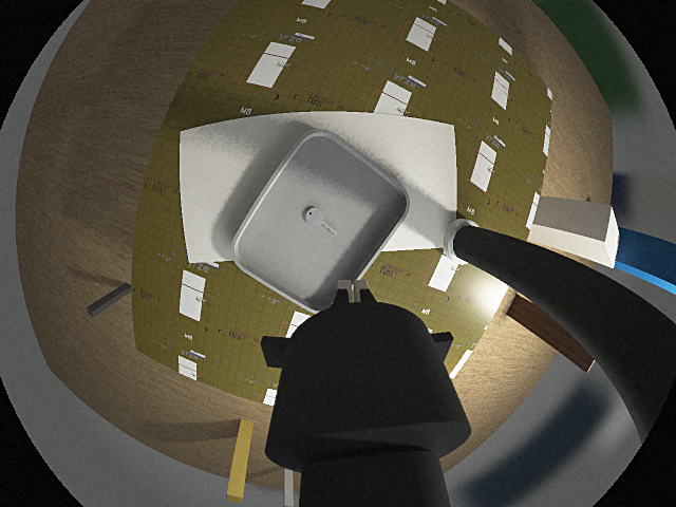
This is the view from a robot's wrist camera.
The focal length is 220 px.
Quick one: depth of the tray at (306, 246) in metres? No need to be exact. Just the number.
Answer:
0.37
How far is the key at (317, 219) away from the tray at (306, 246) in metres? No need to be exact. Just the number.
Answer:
0.05
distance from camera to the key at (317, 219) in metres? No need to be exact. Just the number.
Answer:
0.36
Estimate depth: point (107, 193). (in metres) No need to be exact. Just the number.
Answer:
0.99
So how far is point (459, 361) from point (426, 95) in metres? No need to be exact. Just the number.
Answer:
0.64
